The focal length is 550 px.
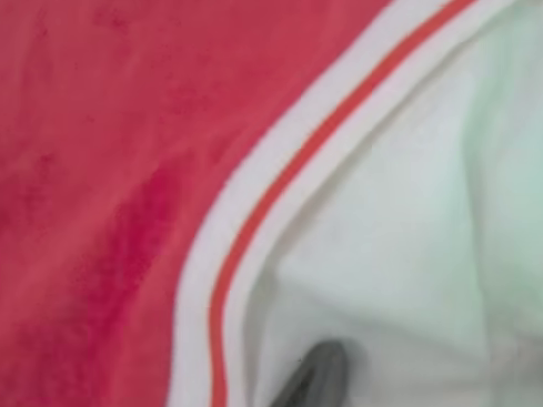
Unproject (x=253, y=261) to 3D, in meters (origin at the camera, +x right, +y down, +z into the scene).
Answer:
(-0.003, 0.011, 0.107)

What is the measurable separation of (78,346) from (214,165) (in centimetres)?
4.8

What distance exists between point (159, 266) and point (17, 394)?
0.133ft

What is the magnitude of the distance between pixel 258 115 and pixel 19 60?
67 mm

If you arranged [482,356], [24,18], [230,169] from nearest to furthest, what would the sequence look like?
[482,356]
[230,169]
[24,18]

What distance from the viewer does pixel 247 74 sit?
13.0 cm

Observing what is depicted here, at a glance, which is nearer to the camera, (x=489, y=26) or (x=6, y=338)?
(x=489, y=26)

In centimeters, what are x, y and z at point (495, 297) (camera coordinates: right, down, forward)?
(4.0, 1.7, 9.3)

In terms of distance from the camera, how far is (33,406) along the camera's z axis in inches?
5.07

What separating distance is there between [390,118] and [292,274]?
1.36 inches

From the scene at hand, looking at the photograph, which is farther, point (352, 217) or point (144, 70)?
point (144, 70)

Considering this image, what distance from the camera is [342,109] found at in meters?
0.106

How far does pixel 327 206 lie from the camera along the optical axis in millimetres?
105

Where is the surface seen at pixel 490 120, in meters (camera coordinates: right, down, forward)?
(0.039, -0.016, 0.096)

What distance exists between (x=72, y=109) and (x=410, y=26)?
0.275 ft

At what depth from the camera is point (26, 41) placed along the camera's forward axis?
6.23 inches

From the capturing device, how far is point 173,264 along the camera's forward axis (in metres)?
0.123

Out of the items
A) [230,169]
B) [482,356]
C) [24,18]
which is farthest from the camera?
[24,18]

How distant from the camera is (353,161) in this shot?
10.4 cm

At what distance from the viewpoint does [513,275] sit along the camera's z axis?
93mm

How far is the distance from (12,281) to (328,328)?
0.247ft

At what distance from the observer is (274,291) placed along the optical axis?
4.24 inches

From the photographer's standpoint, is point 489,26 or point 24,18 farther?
point 24,18
